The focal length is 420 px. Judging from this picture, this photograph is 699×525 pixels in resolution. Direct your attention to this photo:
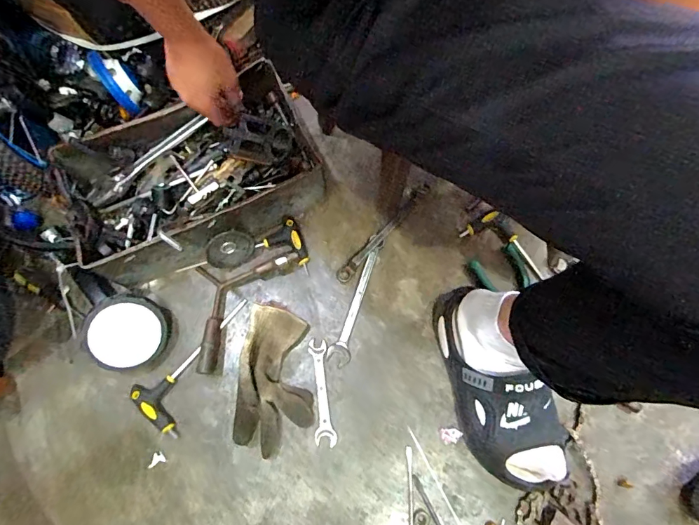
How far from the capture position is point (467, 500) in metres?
0.568

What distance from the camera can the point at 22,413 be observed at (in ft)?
2.004

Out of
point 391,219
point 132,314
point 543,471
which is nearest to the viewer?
point 543,471

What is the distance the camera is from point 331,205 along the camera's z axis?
2.334ft

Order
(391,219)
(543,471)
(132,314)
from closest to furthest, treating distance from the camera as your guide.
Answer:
(543,471) < (132,314) < (391,219)

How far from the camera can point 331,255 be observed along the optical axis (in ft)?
2.213

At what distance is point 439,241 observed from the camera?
682 mm

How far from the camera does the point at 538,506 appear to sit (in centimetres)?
56.0

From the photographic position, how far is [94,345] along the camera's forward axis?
1.895ft

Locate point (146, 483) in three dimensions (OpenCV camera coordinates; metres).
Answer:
(-0.277, 0.302, 0.580)

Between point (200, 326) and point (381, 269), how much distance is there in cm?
29.1

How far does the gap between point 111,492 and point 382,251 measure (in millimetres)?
512

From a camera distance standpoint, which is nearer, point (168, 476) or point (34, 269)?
point (168, 476)

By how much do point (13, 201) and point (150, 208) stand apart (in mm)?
234

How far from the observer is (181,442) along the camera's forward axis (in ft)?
1.944

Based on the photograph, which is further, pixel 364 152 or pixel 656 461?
pixel 364 152

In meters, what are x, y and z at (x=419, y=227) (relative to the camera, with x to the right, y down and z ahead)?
(0.114, -0.056, 0.688)

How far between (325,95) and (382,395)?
1.455ft

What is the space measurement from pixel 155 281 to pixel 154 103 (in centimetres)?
30.2

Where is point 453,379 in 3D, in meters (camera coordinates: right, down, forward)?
(0.146, 0.164, 0.596)

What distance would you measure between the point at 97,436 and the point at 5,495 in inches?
5.61

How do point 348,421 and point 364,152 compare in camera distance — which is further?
point 364,152

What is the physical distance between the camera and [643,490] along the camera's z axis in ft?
1.843
